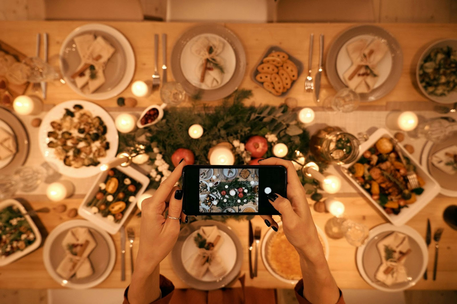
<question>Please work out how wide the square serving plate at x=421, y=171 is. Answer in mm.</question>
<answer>I'd put it at 202 millimetres.</answer>
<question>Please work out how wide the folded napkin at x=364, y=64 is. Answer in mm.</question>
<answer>I'd put it at 106 millimetres.</answer>
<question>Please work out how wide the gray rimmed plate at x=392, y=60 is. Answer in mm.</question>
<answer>I'd put it at 266 millimetres.</answer>
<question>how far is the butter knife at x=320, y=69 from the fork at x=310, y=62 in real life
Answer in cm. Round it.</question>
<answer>The distance is about 4 centimetres.</answer>
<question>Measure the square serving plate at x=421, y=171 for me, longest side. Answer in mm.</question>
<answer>About 297 millimetres, I think.</answer>
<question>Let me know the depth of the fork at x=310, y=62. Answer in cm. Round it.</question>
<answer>Looks like 96 centimetres.</answer>
